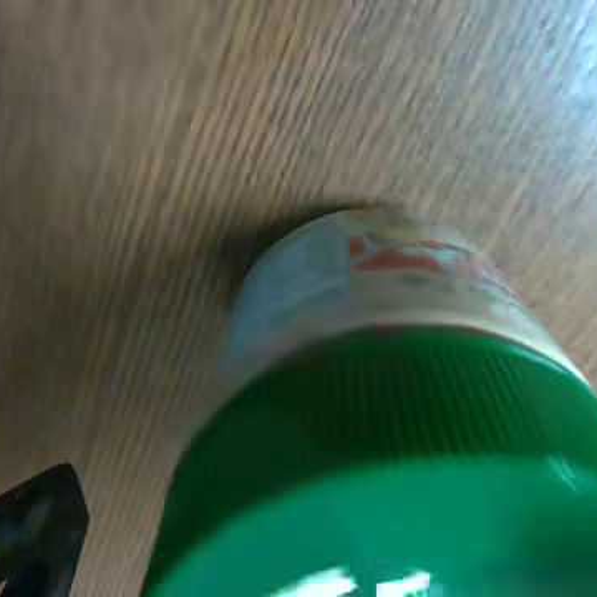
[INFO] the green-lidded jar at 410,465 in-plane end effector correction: right by 4 mm, up by 38 mm
